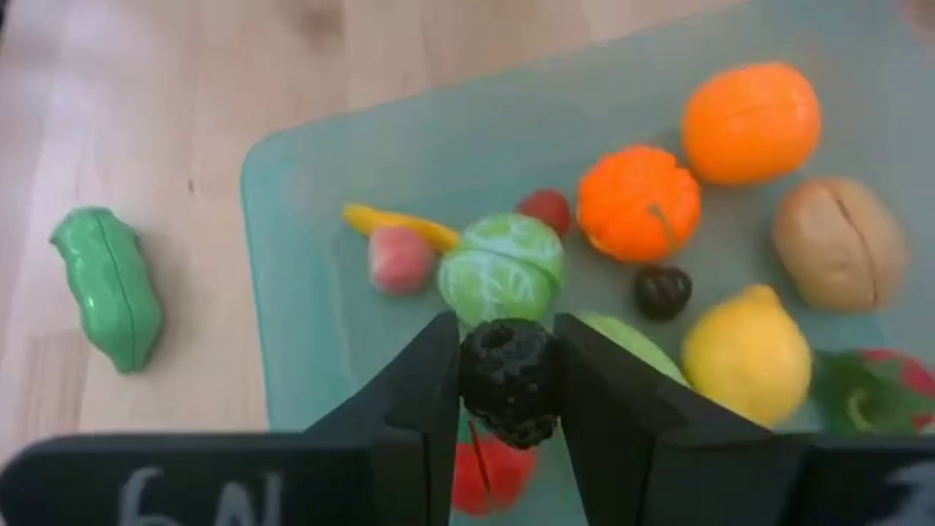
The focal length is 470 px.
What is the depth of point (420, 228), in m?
0.223
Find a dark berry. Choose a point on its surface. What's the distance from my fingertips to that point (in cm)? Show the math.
Where the fingertips would meet: at (512, 339), depth ≈ 10.9 cm
Dark berry: at (507, 377), depth ≈ 9.0 cm
Ahead = object depth - fingertip depth = 9.0 - 10.9 = -1.9 cm
Right of the fingertips ≈ -0.3 cm
Down from the fingertips ≈ 0.4 cm
Straight-line distance = sqrt(ahead^2 + right^2 + down^2) = sqrt((-1.9)^2 + (-0.3)^2 + 0.4^2) = 2.0 cm
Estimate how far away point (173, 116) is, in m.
0.278
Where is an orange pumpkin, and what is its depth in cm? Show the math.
Pixel: (637, 192)
Opposite edges: (579, 203), (699, 203)
Apparent size = 699 - 579 = 120 px
True size ≈ 5.0 cm
Distance from the camera = focal length * true size / apparent size = 470 * 5.0 / 120 = 19.6 cm
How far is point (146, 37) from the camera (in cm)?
29.9
